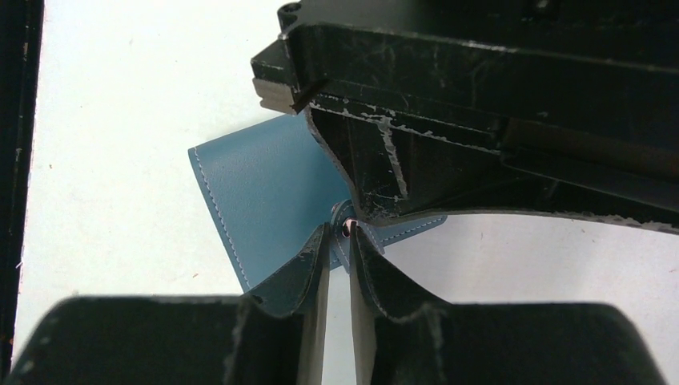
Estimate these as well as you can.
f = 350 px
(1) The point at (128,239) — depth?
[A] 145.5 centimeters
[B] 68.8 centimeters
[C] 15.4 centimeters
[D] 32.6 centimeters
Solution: [C] 15.4 centimeters
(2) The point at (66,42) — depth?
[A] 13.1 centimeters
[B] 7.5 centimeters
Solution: [A] 13.1 centimeters
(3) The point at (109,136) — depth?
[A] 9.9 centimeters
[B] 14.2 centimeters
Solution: [B] 14.2 centimeters
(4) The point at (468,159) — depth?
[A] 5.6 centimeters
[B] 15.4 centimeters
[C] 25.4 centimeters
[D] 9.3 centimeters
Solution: [D] 9.3 centimeters
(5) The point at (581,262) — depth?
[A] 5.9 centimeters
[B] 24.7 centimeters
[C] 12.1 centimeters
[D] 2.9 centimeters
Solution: [B] 24.7 centimeters
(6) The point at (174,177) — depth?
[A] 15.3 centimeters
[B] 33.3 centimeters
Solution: [A] 15.3 centimeters
